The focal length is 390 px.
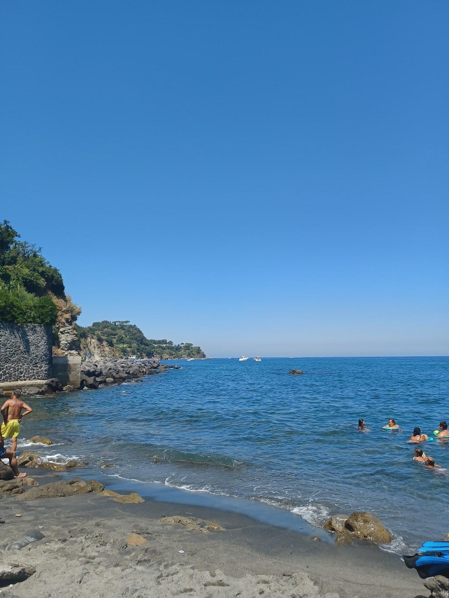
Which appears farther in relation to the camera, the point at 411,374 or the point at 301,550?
the point at 411,374

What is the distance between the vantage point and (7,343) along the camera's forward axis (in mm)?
27690

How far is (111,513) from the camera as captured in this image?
739 centimetres

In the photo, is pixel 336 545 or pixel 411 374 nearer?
pixel 336 545

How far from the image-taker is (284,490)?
31.0 feet

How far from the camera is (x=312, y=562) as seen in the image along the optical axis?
19.2 feet

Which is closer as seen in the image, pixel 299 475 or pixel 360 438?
pixel 299 475

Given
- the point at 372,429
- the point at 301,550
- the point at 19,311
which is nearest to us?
the point at 301,550

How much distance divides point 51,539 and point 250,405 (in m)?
20.2

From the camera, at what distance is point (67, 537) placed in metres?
6.00

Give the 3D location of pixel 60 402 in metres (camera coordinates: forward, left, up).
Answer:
(25.75, 10.69, -6.79)

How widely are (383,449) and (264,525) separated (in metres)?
7.71

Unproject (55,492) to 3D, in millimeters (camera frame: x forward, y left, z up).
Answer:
(8283, 3536, -4071)

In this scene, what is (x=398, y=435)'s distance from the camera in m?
15.9

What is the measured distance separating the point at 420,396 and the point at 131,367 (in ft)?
135

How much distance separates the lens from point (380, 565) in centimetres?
588

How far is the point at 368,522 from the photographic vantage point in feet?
22.7

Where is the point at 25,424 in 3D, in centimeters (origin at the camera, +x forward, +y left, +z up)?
(1796, 905, -571)

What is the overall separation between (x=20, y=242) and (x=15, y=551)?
53860 mm

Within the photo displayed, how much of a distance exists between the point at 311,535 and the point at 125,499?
151 inches

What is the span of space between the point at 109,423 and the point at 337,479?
40.2 ft

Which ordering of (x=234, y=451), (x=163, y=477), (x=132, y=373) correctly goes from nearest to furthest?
(x=163, y=477) < (x=234, y=451) < (x=132, y=373)

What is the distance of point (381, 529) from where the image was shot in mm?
6862
